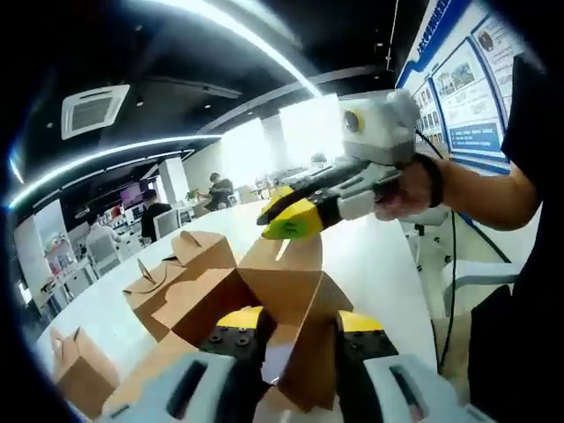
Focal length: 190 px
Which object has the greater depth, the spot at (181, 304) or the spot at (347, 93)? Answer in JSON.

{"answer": "spot at (347, 93)"}

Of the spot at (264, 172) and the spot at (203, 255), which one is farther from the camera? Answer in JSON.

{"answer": "spot at (264, 172)"}

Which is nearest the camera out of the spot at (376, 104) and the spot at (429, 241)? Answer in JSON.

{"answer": "spot at (376, 104)"}

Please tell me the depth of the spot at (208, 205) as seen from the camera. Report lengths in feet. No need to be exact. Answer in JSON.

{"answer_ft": 11}

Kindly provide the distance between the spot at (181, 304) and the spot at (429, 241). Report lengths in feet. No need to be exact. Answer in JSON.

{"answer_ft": 7}

